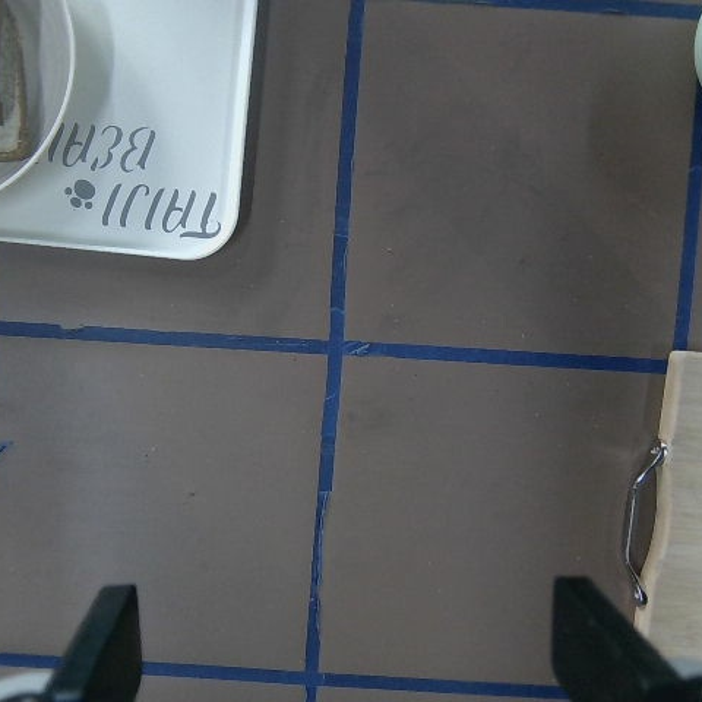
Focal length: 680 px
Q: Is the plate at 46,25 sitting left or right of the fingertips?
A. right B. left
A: B
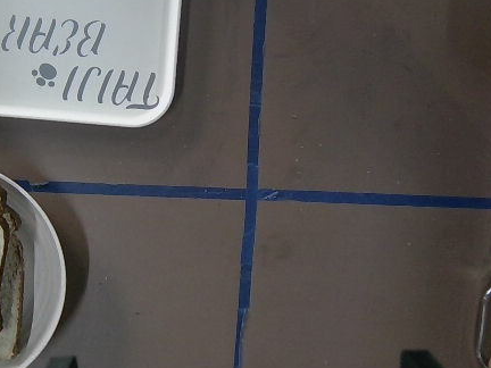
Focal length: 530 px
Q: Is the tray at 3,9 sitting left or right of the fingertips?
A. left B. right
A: A
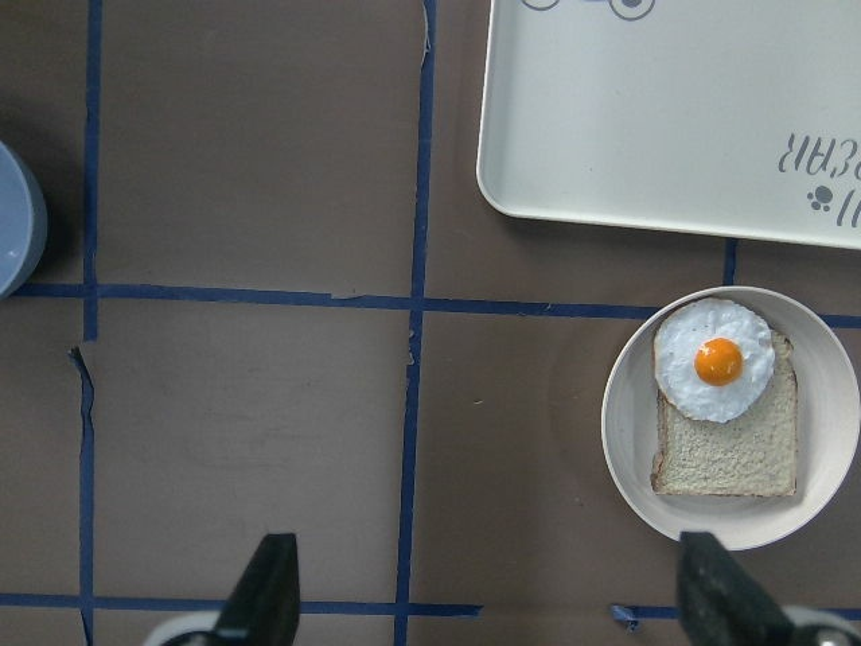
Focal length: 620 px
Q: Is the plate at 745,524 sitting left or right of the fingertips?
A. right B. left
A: A
